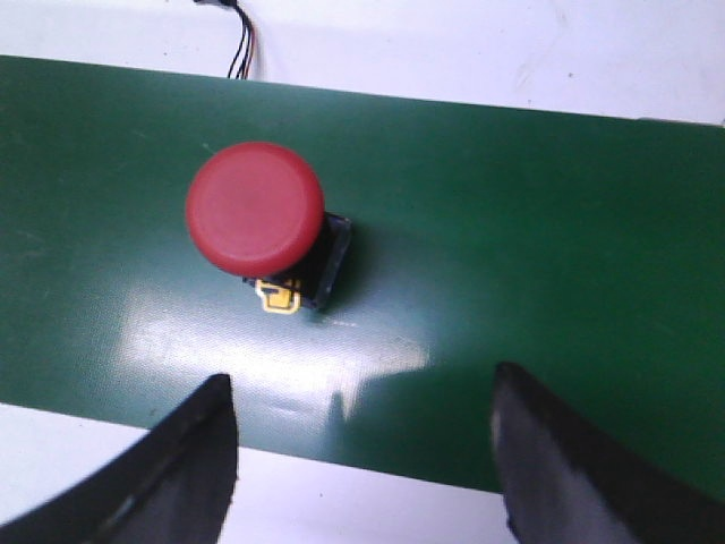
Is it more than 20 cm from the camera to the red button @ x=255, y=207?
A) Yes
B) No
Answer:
B
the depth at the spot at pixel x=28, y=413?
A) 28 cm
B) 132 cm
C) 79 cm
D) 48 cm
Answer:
A
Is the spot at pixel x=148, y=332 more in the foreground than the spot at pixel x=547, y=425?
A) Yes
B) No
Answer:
B
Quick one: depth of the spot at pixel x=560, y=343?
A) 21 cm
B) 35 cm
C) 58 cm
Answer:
A
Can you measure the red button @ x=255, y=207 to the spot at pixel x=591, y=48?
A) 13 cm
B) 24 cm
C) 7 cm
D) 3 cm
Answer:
B
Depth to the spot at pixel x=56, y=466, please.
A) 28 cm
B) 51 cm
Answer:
A
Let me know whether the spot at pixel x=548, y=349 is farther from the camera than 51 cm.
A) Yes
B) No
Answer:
B
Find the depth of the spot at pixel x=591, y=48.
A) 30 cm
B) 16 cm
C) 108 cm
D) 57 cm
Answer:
A
